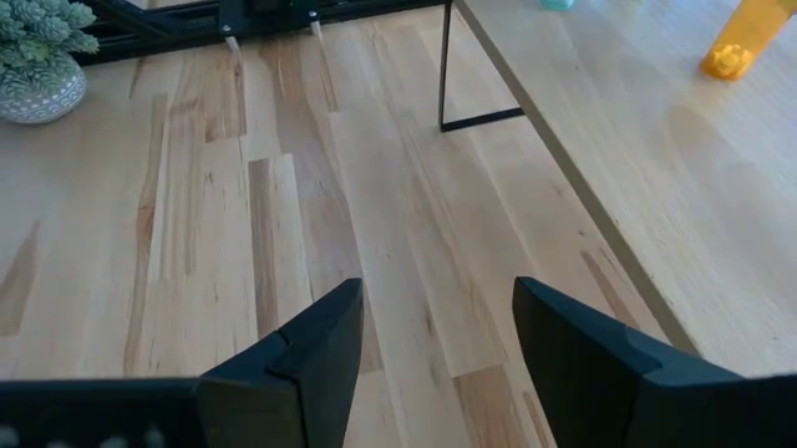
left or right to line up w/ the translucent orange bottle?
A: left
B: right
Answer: B
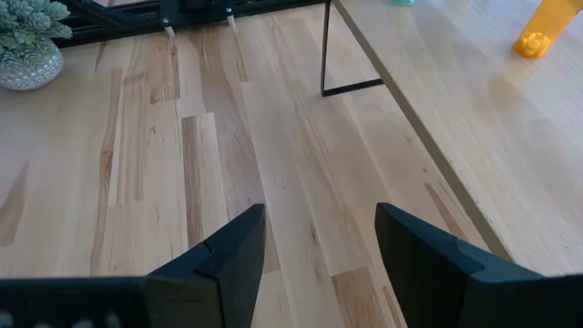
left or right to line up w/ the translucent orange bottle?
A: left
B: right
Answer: B
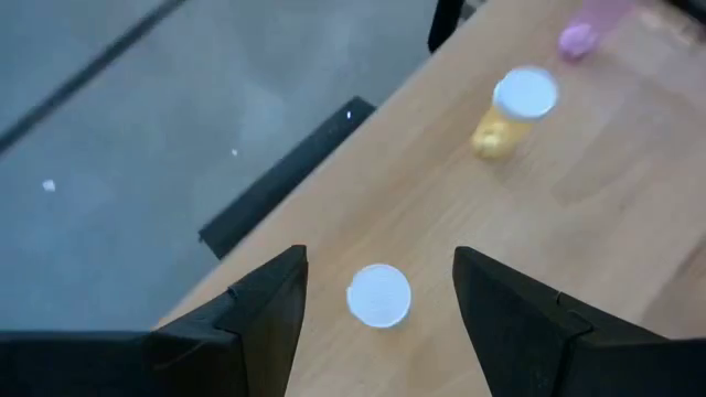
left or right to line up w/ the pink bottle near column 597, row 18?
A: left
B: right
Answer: B
